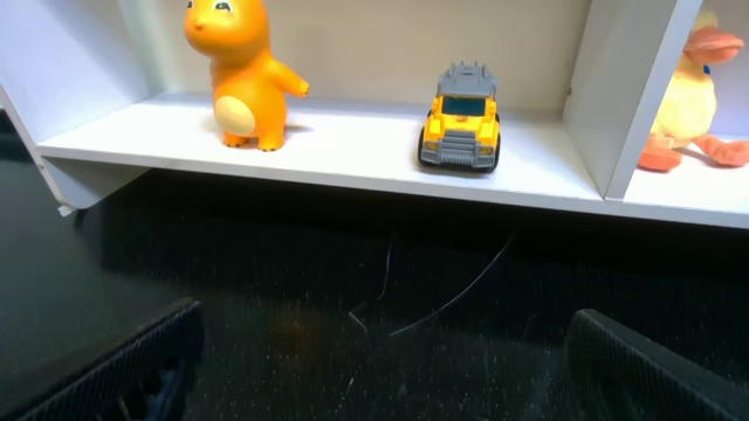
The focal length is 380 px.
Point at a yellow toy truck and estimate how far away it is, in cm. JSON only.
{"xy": [461, 138], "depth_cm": 27.9}
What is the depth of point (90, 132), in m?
0.410
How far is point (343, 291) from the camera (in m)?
0.326
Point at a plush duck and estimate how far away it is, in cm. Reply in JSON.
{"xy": [682, 123], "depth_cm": 30.0}
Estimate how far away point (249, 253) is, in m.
0.373
